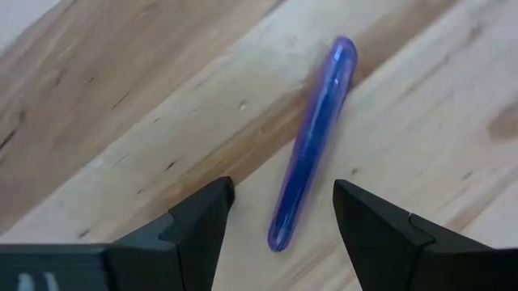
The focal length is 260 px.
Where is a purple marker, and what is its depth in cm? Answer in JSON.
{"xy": [326, 102], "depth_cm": 8.5}
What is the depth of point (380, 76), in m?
0.090
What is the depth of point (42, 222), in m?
0.087
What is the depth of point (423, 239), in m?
0.062
